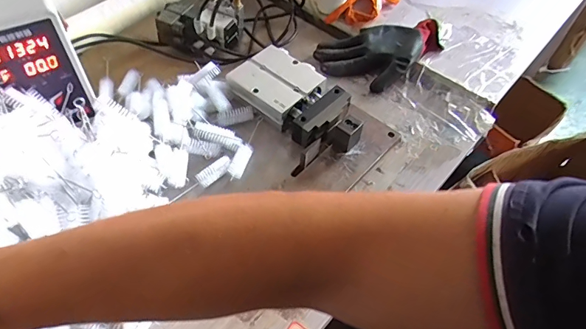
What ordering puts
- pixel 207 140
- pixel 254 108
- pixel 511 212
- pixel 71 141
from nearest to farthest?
pixel 511 212
pixel 71 141
pixel 207 140
pixel 254 108

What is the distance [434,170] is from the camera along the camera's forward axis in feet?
1.94

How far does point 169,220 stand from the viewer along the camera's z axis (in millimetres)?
244

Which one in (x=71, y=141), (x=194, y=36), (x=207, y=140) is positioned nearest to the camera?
(x=71, y=141)

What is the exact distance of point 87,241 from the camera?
24.6cm

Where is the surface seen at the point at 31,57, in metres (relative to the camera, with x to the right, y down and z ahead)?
(-0.310, -0.126, 0.503)

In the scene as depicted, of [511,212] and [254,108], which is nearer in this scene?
[511,212]

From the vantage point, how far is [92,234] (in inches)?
9.77

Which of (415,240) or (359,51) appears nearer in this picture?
(415,240)

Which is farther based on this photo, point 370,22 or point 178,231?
point 370,22

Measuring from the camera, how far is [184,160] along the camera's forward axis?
512 millimetres

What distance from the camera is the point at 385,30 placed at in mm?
718

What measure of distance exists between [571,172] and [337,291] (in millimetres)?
1315

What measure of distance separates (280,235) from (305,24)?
2.139 feet

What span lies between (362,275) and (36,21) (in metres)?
0.47

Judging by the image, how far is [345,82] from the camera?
0.69 m

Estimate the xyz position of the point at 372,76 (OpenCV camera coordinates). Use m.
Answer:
(0.130, -0.145, 0.699)

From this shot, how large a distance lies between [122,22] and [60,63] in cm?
18.1

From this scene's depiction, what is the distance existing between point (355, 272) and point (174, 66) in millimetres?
542

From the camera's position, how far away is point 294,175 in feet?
1.86

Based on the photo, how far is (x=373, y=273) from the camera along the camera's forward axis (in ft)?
0.75

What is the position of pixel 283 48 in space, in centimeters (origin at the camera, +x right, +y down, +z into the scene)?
(-1.5, -18.4, 67.2)

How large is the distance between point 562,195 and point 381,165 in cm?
37.9
